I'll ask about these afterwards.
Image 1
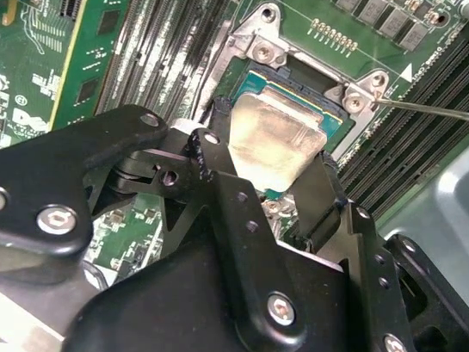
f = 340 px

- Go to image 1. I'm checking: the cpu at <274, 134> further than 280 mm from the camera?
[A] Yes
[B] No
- B
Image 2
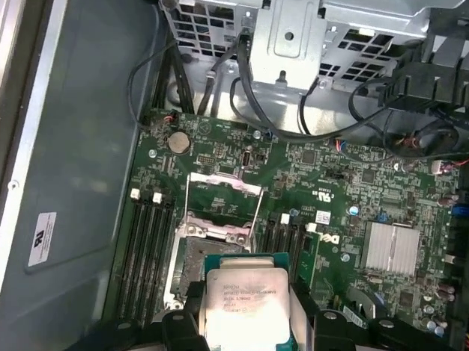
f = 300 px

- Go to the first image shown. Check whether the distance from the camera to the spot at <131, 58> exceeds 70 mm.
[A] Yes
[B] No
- A
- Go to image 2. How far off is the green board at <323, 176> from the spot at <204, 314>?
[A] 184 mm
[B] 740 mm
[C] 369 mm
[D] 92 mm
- A
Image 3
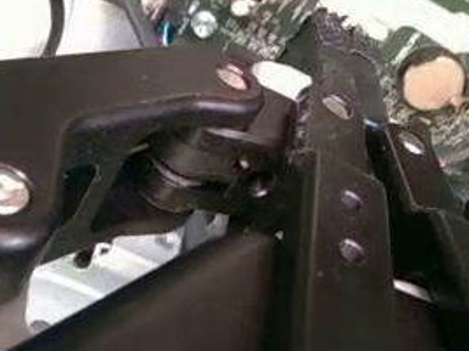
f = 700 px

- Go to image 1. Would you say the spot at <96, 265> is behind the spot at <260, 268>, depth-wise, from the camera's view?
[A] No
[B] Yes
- B
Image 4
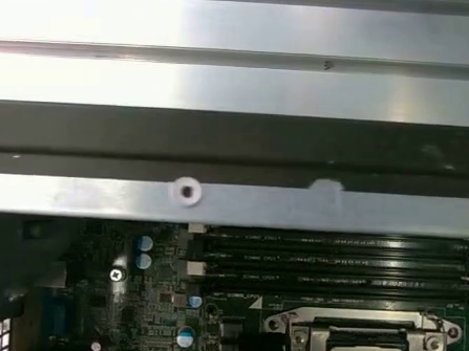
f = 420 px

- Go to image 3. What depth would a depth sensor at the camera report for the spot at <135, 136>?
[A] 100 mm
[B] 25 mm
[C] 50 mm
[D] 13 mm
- A
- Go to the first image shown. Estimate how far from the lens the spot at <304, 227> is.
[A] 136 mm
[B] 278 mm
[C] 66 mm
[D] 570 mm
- A
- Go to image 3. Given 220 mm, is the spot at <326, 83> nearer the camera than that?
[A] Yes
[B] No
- A
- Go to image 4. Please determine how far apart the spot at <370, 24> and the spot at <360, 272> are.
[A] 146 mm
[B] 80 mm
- A
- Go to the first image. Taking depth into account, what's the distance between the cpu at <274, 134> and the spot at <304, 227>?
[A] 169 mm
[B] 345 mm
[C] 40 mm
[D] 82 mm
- C
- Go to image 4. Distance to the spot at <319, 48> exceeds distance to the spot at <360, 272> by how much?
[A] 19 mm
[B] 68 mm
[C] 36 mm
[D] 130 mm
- C
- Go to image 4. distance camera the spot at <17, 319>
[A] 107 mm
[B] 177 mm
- B
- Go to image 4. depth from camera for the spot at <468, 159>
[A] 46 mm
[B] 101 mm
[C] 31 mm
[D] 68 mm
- D
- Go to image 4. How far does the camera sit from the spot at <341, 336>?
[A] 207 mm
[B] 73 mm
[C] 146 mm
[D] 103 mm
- A
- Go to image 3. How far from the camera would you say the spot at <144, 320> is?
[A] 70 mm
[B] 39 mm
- A
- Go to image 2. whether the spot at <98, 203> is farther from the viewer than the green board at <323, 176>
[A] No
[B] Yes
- A
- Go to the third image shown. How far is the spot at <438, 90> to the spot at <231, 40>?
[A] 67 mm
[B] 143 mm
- A
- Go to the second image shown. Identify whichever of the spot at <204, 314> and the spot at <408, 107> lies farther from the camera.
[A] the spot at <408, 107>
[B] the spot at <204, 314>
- A
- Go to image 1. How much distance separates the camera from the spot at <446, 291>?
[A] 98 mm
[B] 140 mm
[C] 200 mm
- A
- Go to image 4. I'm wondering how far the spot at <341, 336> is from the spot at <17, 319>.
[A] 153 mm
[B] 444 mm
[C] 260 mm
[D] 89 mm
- A
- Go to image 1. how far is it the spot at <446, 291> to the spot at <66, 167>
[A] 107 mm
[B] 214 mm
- A
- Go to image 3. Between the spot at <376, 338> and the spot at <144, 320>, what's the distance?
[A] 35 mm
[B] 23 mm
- B
